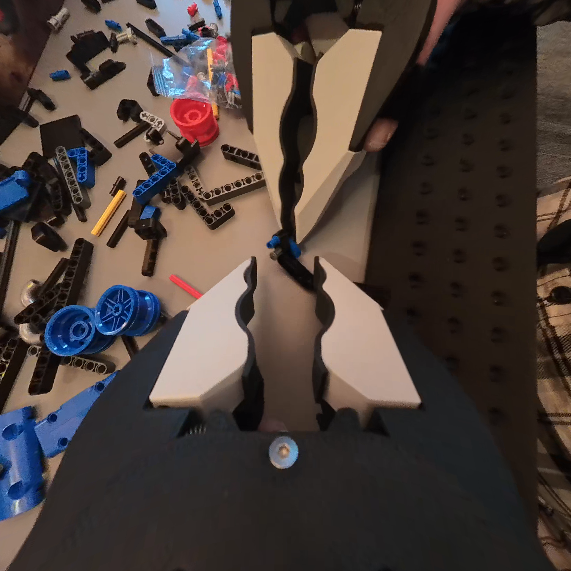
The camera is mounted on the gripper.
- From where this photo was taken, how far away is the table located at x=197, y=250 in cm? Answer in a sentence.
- The camera sees the table located at x=197, y=250 at a depth of 17.5 centimeters.
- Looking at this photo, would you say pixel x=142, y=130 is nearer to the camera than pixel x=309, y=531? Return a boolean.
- false
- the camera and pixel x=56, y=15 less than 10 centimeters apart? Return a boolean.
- false
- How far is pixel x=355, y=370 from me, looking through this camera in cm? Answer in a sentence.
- Along the camera's viewing axis, pixel x=355, y=370 is 7.0 centimeters out.
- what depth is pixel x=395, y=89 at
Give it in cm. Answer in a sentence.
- In this image, the depth of pixel x=395, y=89 is roughly 9.8 centimeters.
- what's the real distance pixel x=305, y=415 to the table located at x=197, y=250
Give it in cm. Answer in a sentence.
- A straight line from pixel x=305, y=415 to the table located at x=197, y=250 would be 13.4 centimeters long.
